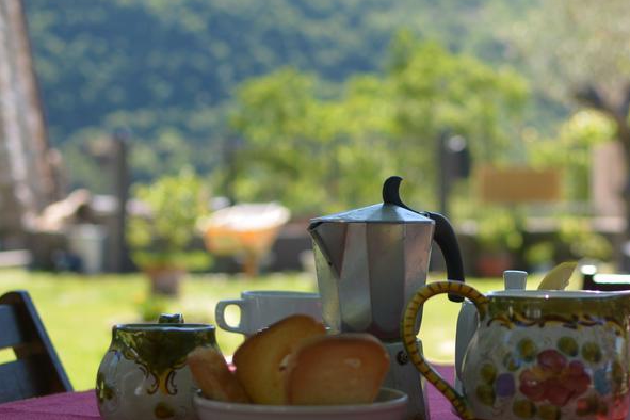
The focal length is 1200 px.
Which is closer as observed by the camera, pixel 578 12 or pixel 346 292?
pixel 346 292

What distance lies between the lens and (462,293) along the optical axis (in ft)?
4.51

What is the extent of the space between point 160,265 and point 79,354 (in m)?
3.67

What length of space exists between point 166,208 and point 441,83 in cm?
1274

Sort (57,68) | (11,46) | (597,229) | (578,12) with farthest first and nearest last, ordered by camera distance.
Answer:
(57,68)
(578,12)
(11,46)
(597,229)

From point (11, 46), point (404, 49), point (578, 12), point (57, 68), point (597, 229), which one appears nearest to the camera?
point (597, 229)

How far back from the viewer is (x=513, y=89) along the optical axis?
23.0m

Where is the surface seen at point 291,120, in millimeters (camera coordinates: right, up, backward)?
(-374, 1430, -19384)

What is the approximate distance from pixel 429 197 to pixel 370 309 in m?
13.3

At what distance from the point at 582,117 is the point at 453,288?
15.1 metres

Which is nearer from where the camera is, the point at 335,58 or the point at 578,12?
the point at 578,12

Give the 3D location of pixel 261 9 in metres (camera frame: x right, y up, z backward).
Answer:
(-1.70, 6.41, -38.52)

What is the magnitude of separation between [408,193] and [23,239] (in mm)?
4413

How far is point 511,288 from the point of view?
1.59 m

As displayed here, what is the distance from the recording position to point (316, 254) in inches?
57.9

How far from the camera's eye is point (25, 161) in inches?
580

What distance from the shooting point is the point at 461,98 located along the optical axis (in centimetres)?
2226

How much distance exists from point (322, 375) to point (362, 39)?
1498 inches

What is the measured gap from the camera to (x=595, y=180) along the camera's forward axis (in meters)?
20.0

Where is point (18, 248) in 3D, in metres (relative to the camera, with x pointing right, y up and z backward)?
(-3.31, -0.43, -13.72)

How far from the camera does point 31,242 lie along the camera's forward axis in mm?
13383

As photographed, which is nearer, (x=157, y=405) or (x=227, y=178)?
(x=157, y=405)

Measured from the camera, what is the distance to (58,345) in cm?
658
